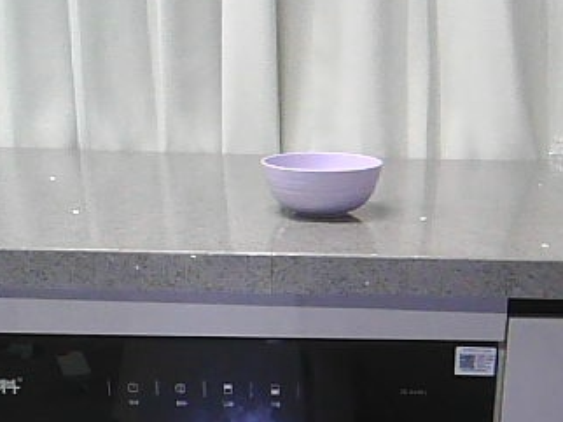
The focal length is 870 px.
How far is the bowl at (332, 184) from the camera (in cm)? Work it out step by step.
True size ~ 11.2 cm
Edge pixels: (270, 184), (375, 184)
Apparent size = 375 - 270 = 105 px
Depth = focal length * true size / apparent size = 870 * 11.2 / 105 = 92.8 cm
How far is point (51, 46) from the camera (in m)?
1.355
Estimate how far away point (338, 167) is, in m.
1.009
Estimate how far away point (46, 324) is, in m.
0.839
